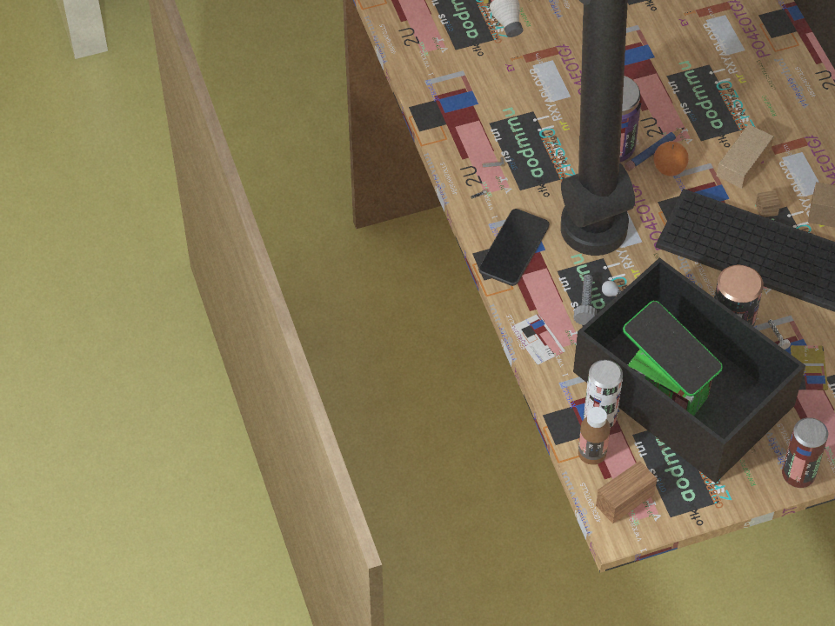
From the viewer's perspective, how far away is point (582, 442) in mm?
3316

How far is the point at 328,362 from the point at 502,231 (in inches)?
34.24

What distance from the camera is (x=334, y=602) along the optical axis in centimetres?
354.9

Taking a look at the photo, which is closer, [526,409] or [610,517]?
[610,517]

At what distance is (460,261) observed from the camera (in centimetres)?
451.2

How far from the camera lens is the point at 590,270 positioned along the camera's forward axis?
3564 mm

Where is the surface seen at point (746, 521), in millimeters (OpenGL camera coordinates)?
(514, -325, -3302)

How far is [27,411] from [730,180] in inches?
60.74

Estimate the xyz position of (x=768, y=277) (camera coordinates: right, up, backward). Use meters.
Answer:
(0.587, 0.059, -3.538)

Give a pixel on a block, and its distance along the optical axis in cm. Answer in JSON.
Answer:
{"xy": [626, 492], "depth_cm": 326.6}

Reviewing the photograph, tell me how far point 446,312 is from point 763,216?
0.997 meters

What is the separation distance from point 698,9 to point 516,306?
750mm

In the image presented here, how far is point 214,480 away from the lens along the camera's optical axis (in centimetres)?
421.3

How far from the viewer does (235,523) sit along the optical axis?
4.158m

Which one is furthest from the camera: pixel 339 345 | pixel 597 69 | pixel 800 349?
pixel 339 345

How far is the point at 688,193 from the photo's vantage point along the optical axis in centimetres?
363.4

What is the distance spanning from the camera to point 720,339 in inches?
135.40

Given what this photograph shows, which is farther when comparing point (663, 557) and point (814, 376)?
point (663, 557)
